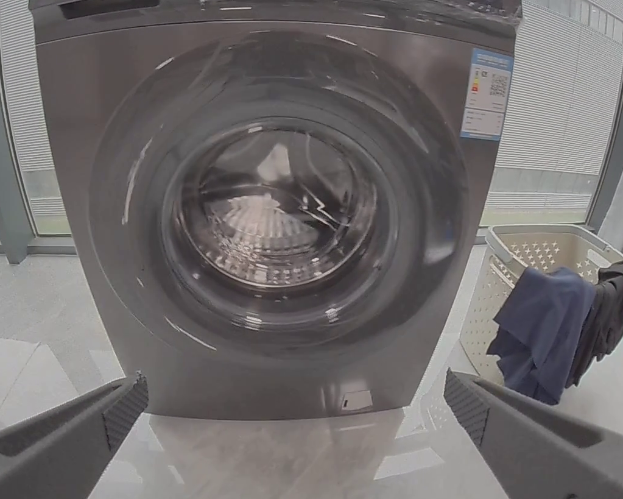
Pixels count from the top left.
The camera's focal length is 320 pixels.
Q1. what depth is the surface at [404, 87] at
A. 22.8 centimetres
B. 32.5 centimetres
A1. B.

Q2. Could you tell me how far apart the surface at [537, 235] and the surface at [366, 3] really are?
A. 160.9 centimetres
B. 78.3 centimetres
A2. B.

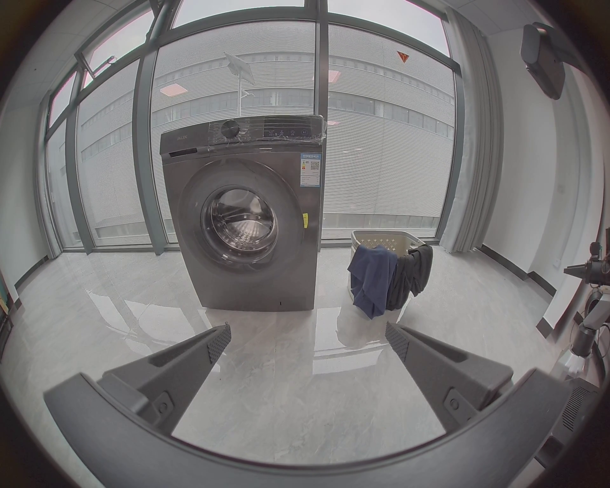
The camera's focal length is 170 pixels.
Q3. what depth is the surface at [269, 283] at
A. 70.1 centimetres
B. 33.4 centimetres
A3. A.

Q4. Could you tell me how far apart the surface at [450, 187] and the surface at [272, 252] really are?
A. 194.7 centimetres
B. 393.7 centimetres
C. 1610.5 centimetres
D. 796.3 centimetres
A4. A.

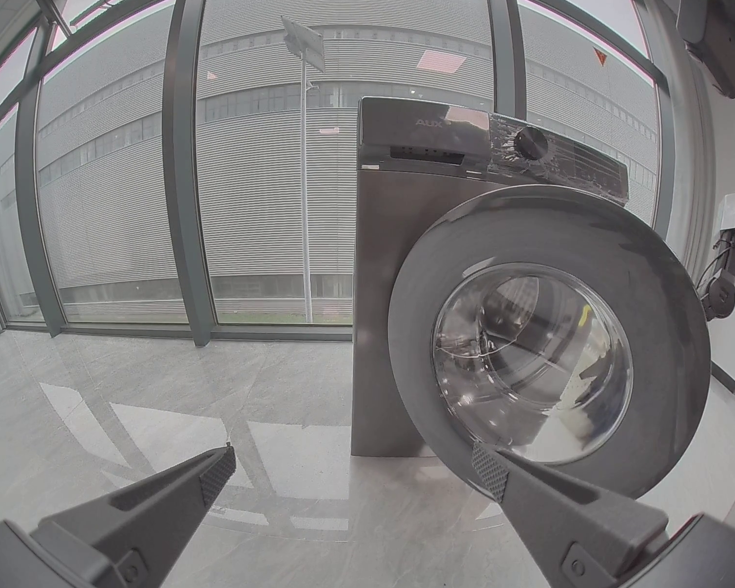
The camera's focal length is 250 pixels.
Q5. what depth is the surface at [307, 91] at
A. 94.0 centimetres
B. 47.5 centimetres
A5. A.

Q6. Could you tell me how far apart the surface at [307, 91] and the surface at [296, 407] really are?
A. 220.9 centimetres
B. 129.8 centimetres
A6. B.

